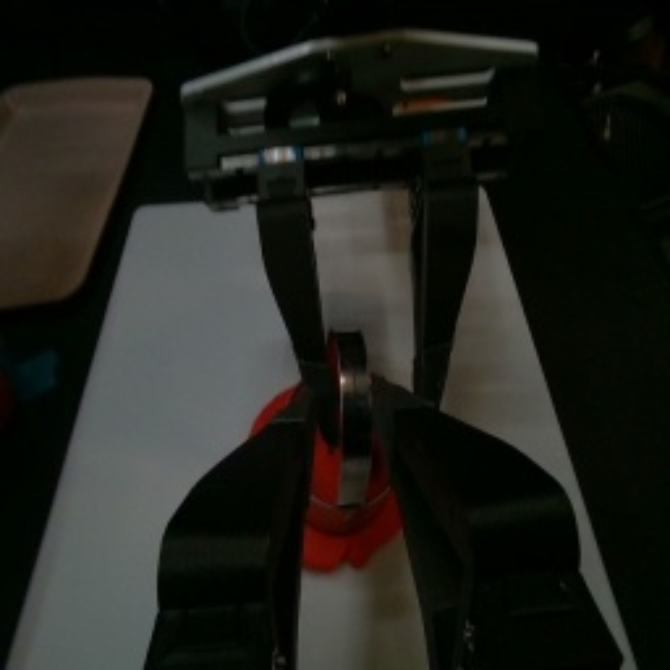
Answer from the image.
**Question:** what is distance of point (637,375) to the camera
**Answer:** 236 millimetres

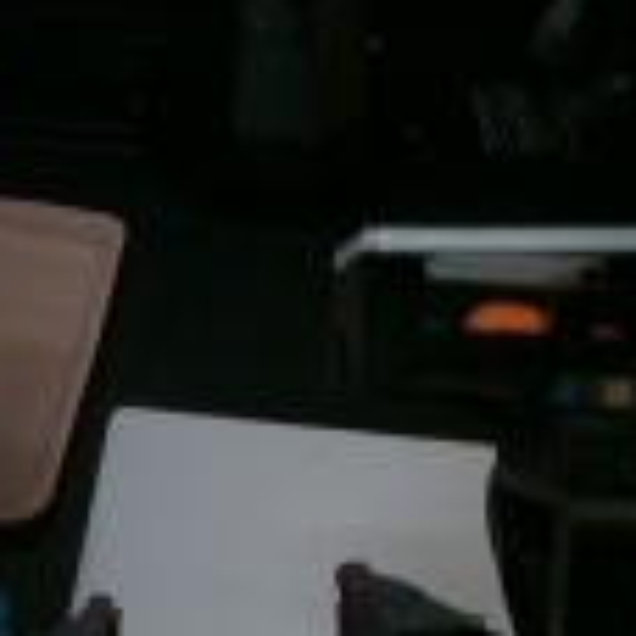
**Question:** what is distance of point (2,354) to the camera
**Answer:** 435 millimetres

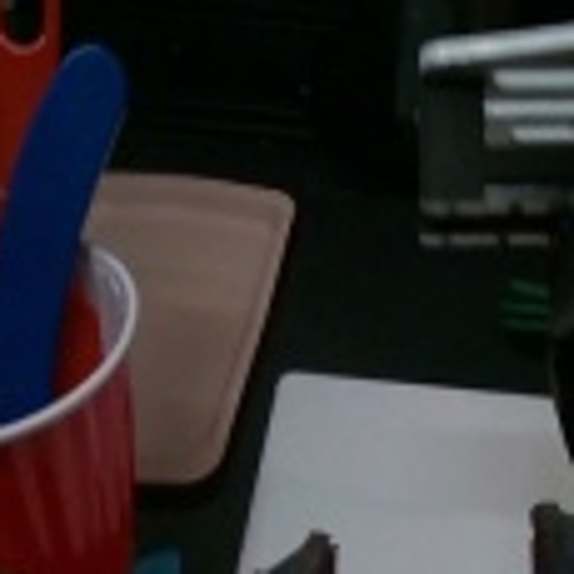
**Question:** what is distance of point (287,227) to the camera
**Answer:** 493 millimetres

